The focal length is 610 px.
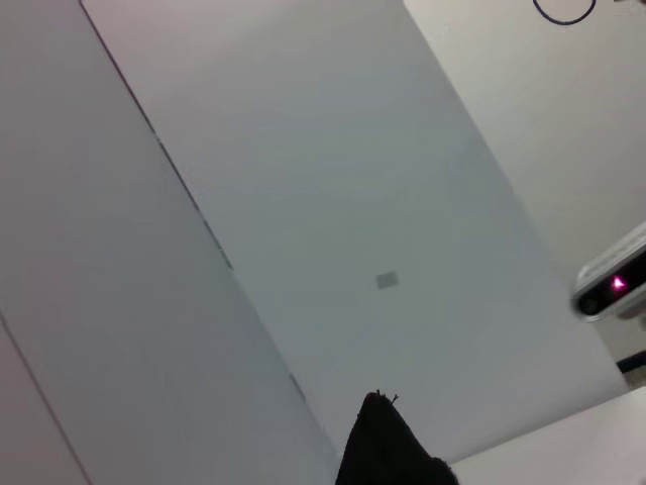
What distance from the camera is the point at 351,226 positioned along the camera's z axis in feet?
2.956

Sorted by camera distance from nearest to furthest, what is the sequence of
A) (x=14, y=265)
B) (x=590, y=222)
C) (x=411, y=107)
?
(x=14, y=265), (x=411, y=107), (x=590, y=222)

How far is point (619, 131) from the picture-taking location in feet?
4.982

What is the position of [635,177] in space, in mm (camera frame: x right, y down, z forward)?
(778, -166, 1515)

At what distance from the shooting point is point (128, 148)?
2.886 feet

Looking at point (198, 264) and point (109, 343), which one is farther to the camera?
point (198, 264)

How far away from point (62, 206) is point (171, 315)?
0.184 metres

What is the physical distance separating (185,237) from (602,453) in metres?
0.598

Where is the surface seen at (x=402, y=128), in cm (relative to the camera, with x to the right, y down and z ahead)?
(12.2, -16.6, 87.6)

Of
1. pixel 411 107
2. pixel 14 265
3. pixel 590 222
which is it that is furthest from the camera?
pixel 590 222

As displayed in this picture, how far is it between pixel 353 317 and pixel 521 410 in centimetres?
26.5

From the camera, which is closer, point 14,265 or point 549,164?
point 14,265

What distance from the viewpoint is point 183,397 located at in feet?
2.381

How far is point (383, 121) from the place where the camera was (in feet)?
2.888

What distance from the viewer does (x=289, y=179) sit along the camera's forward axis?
91.6cm

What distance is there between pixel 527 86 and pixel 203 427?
123.2 cm

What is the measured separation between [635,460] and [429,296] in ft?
1.075

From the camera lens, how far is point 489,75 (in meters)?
1.582

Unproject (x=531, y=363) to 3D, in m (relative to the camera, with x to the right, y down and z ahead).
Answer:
(0.297, 0.163, 0.856)

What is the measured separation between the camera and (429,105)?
866mm

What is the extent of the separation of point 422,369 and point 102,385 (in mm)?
456

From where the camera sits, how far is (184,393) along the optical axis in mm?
730

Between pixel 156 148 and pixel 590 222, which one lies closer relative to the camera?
pixel 156 148
